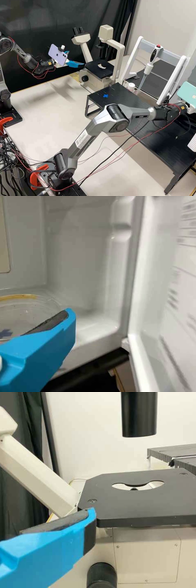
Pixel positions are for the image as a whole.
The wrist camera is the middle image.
Give the depth of the point at (61, 248) relative to the camera. Give it in cm.

35.0 cm

Which lies at a shorter distance from the camera: the point at (106, 322) or the point at (39, 228)?

the point at (106, 322)

How far away from the viewer does the point at (4, 237) sit, in cm?

35.6 cm

How far apart, point to point, are the point at (61, 248) and the point at (106, 322), in cm?

17.1 cm

how far is the point at (125, 334) from the point at (4, 237) in real life
Give it in cm.

29.3 cm

is the point at (67, 263) more distant from the lens than the point at (125, 334)
Return a boolean.

true

Distance of the point at (102, 347) from the lens, in cm?

25.2 cm

